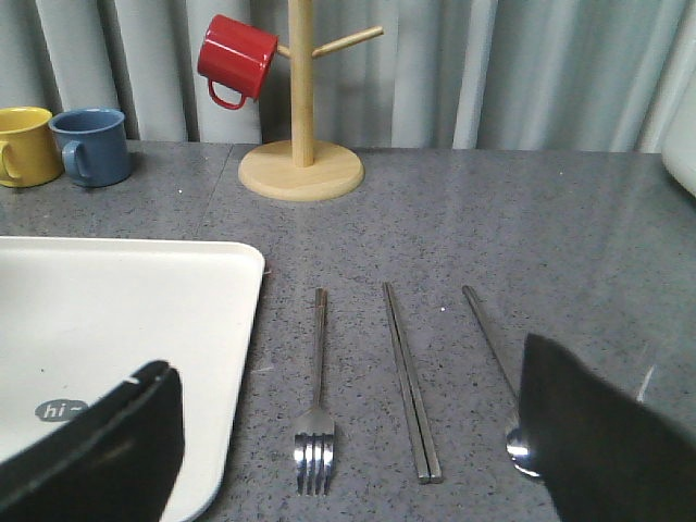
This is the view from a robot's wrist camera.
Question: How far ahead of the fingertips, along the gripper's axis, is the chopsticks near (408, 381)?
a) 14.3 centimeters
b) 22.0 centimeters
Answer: b

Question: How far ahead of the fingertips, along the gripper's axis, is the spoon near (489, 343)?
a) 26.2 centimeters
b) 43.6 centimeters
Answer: a

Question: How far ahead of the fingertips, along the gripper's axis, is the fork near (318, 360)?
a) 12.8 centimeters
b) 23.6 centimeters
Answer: b

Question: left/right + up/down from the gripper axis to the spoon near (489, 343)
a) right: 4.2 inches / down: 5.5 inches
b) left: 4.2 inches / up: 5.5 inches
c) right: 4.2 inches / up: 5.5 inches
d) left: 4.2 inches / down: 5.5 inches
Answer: a

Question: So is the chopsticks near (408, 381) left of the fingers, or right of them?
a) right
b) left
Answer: a

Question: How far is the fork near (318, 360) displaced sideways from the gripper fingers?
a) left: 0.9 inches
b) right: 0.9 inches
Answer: a

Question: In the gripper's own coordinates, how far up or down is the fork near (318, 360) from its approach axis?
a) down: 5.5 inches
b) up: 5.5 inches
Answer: a

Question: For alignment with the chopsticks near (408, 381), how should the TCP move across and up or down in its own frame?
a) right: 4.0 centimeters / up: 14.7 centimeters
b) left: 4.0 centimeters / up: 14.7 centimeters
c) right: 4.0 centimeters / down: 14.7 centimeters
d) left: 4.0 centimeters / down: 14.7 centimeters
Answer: c

